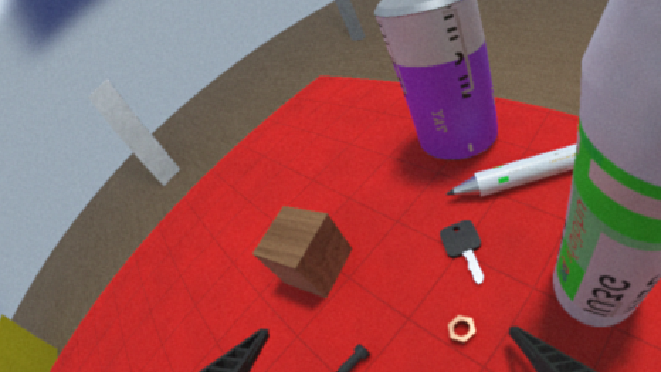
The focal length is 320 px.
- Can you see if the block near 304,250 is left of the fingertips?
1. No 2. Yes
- 2
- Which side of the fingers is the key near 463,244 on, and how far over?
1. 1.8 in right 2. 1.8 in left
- 1
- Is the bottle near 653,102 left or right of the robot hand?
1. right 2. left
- 1
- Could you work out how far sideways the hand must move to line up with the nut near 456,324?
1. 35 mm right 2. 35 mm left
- 1
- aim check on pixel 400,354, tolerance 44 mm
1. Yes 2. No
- 1
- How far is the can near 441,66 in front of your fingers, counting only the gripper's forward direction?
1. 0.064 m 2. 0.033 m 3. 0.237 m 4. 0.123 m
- 1
